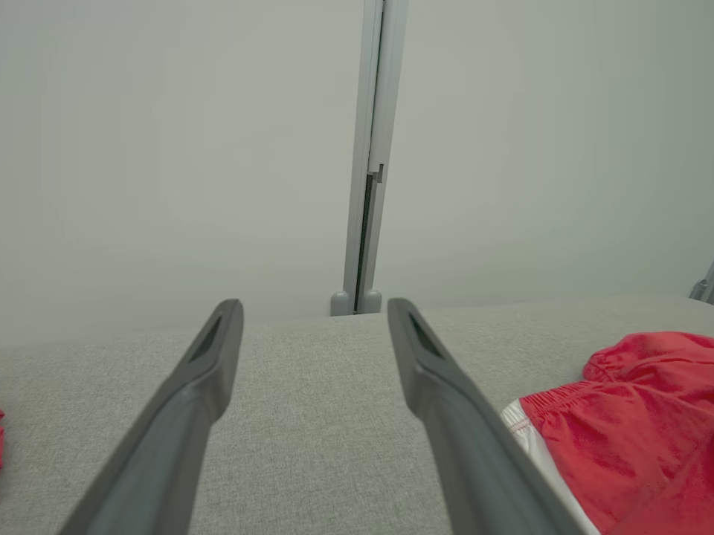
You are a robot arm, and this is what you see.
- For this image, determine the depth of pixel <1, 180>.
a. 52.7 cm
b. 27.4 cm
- a
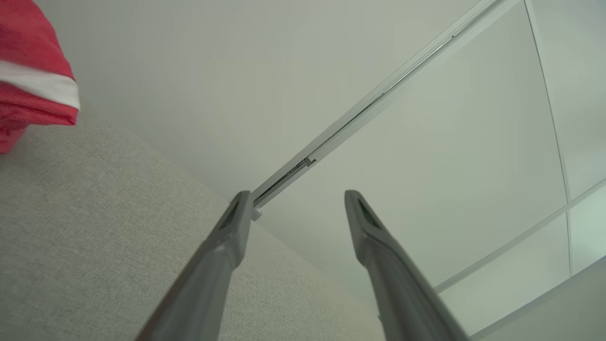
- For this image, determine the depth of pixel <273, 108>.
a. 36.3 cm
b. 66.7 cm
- b
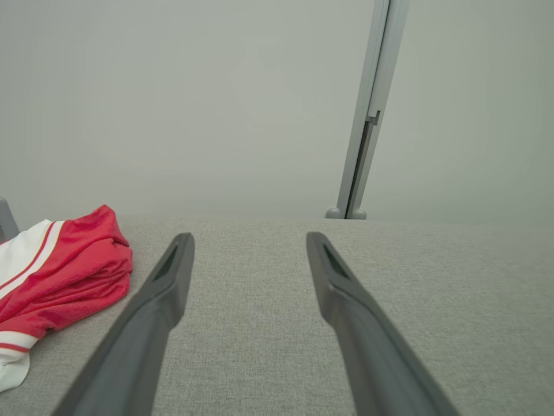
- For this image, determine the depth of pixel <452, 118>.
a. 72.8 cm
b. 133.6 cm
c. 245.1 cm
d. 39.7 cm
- a
